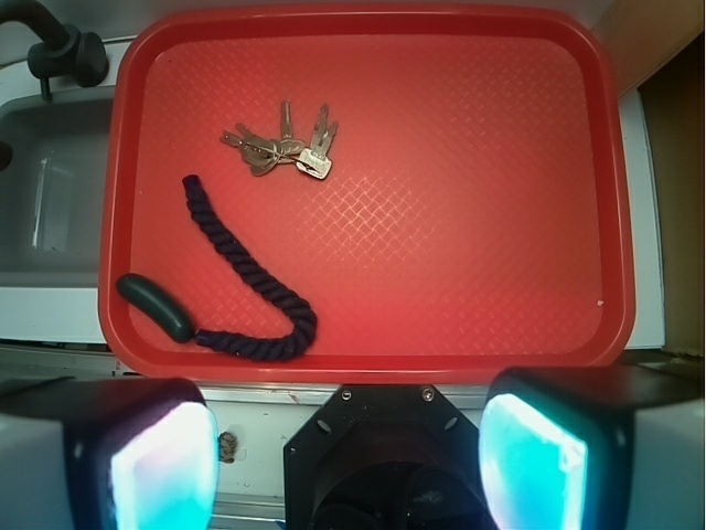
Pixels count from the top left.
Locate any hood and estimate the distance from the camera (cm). No hood in view, so I can't say.
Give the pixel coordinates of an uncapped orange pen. I don't see any uncapped orange pen in this image.
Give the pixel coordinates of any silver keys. (282, 148)
